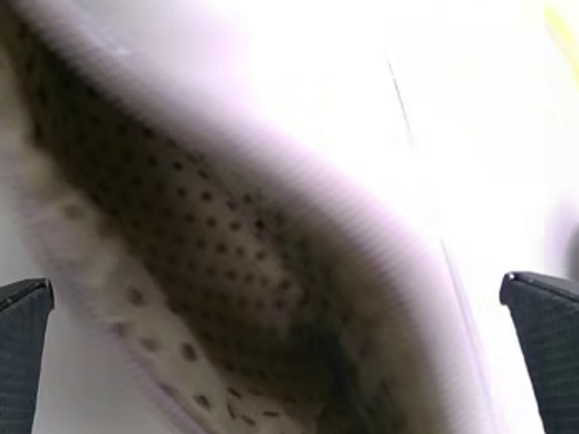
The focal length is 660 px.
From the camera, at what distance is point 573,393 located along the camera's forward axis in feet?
0.281

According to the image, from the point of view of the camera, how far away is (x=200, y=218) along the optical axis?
13.9 centimetres

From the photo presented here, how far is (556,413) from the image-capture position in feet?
0.295

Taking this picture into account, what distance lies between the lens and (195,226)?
0.139 m

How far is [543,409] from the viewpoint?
0.094 m
